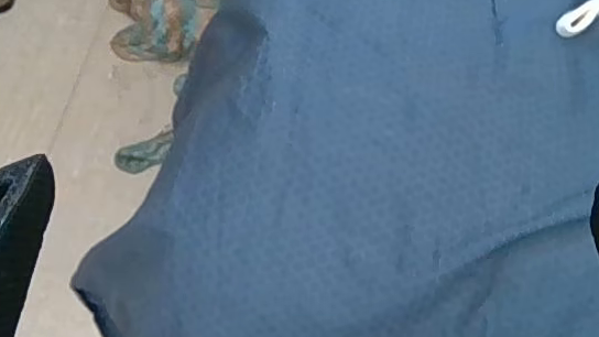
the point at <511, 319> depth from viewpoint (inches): 15.9
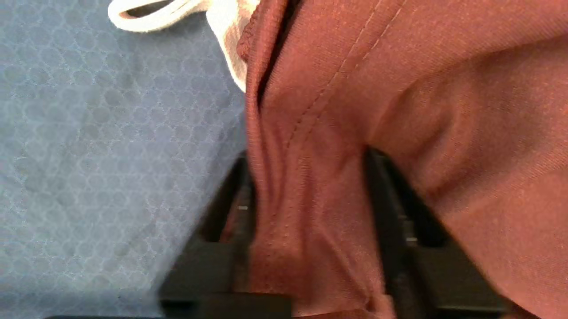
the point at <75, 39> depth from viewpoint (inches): 4.3
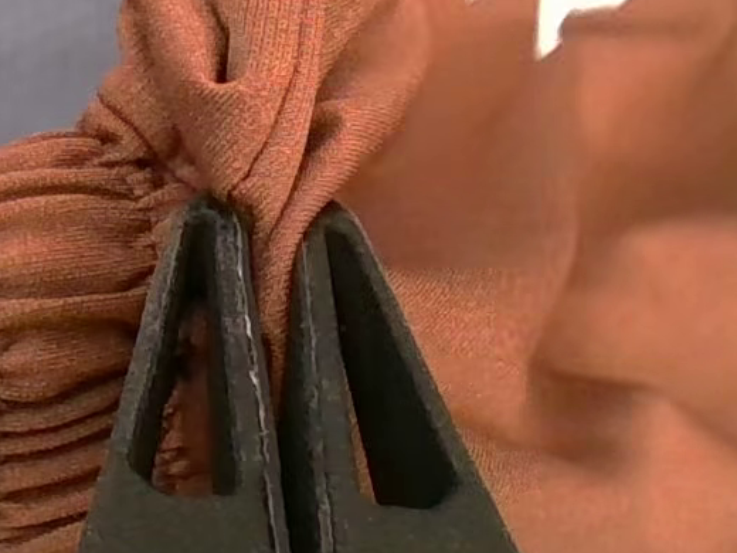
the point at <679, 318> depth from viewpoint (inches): 9.9
